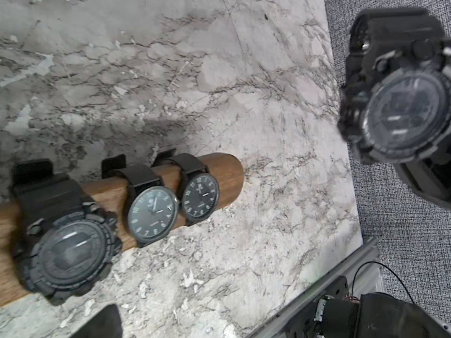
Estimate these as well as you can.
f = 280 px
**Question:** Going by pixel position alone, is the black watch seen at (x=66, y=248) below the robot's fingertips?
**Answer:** No.

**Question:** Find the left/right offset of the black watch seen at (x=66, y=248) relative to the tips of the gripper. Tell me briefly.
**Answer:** 4.1 in left or so.

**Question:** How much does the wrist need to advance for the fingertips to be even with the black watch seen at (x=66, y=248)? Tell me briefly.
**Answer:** Still 2.2 in.

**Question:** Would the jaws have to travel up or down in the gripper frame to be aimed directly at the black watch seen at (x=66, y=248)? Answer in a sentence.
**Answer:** Move down.

